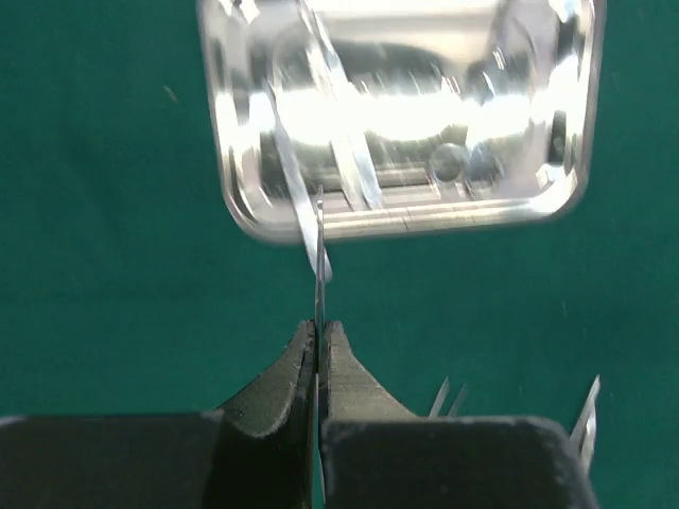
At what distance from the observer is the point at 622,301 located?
329 mm

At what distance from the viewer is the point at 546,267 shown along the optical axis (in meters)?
0.312

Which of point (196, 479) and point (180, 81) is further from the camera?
point (180, 81)

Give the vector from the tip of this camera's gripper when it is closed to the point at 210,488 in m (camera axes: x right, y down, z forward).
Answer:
(-0.002, -0.006, -0.116)

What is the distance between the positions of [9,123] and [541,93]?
332 millimetres

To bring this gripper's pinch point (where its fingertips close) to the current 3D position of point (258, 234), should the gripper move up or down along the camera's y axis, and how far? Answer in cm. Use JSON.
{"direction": "up", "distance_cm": 4.0}

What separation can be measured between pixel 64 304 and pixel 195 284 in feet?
0.280

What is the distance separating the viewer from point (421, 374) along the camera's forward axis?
0.321 meters

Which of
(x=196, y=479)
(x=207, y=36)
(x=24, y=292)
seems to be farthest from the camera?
(x=24, y=292)

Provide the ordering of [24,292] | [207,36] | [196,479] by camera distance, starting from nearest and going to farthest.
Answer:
1. [196,479]
2. [207,36]
3. [24,292]

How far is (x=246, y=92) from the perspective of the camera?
25.2 cm

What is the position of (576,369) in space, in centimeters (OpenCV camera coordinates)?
(19.1, 9.2, 33.9)

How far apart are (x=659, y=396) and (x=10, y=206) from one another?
0.514 meters

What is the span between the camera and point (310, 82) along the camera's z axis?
255mm

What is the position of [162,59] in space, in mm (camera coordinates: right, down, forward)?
(-108, -116, 240)

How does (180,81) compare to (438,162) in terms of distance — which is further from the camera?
(438,162)

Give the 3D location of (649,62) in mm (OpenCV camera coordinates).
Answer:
(209, -135, 282)

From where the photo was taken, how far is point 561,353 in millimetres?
333

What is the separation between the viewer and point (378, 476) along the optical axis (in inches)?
1.20

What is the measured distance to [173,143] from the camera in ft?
0.831

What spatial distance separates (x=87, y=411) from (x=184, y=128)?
210mm

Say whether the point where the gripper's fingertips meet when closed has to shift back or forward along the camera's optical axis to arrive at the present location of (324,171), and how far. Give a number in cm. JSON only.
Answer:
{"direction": "forward", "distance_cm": 12.2}

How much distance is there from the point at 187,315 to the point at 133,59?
0.530ft

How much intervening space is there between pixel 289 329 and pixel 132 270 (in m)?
0.111

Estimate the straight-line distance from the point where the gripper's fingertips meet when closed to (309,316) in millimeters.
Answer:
149

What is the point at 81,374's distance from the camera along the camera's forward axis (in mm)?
282

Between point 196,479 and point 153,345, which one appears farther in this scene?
point 153,345
